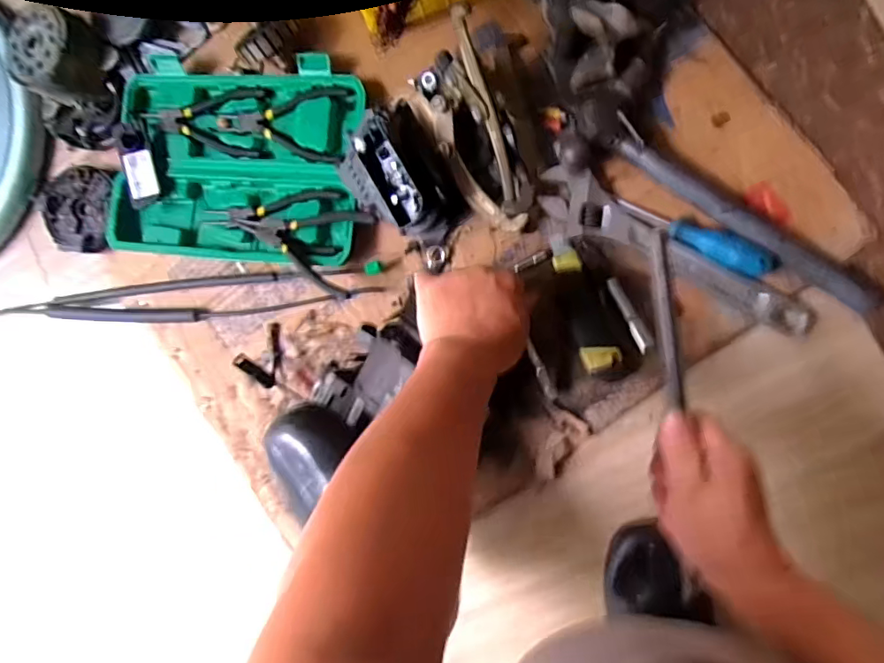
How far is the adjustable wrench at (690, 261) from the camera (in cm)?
53.4
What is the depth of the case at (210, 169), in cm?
61.0
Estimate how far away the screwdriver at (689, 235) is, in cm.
52.5
